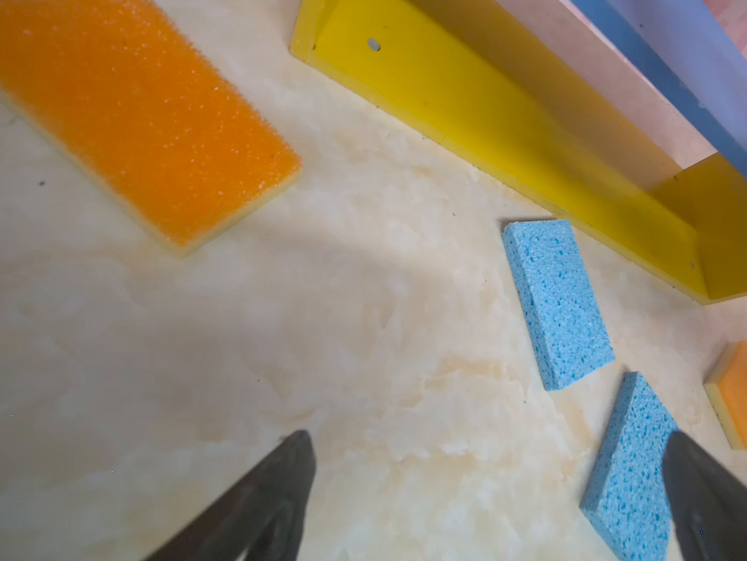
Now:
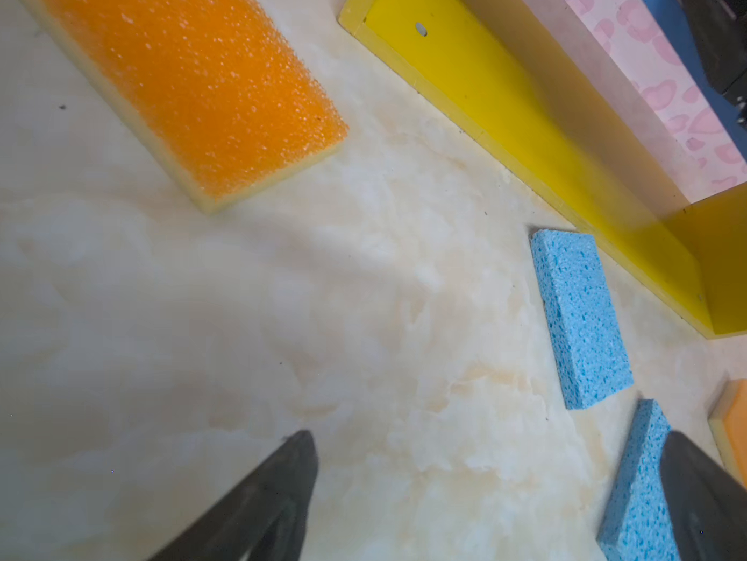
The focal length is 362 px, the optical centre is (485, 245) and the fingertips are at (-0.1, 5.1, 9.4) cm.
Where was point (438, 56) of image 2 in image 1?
[393, 68]
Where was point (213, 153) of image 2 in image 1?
[174, 205]
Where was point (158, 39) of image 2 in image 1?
[114, 111]
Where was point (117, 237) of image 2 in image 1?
[101, 290]
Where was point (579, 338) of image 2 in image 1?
[554, 323]
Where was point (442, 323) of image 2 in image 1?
[413, 325]
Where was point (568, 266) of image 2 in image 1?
[540, 255]
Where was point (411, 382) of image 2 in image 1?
[384, 382]
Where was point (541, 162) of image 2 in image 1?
[510, 155]
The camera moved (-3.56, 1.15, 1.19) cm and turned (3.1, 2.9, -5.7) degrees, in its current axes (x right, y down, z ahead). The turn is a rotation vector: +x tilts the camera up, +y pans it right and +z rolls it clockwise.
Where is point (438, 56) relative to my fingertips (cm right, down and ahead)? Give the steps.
In image 1: (393, 68)
Lens distortion: small
Corrected for the turn = (393, 68) rotated by (-3.1, -2.9, 5.7) degrees = (393, 81)
Parallax in x = 393 - 438 = -45 px
Pixels from centre = 393 - 485 = -92 px
Depth = (focal length × move right - pixels from centre × move ahead) / parallax = (362 × (-3.56) - (-92) × 1.19) / (-45) = (-1288.72 - (-109.48)) / (-45) = -1179.24 / (-45) = 26.2 cm
Right of the camera ≈ -3.4 cm
Down from the camera ≈ -12.8 cm
Offset = (right, down, depth) - fingertips = (-3.4, -12.8, 26.2) - (-0.1, 5.1, 9.4) = (-3.3, -17.9, 16.8) cm
Between the fingers? no
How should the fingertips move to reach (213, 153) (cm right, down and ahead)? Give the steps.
In image 1: (174, 205)
Lens distortion: small
Corrected for the turn = (174, 205) rotated by (-3.1, -2.9, 5.7) degrees = (148, 191)
Parallax in x = 148 - 213 = -65 px
Pixels from centre = 148 - 485 = -337 px
Depth = (focal length × move right - pixels from centre × move ahead) / parallax = (362 × (-3.56) - (-337) × 1.19) / (-65) = (-1288.72 - (-401.03)) / (-65) = -887.69 / (-65) = 13.7 cm
Right of the camera ≈ -10.3 cm
Down from the camera ≈ -3.3 cm
Offset = (right, down, depth) - fingertips = (-10.3, -3.3, 13.7) - (-0.1, 5.1, 9.4) = (-10.2, -8.4, 4.3) cm
Between the fingers? no
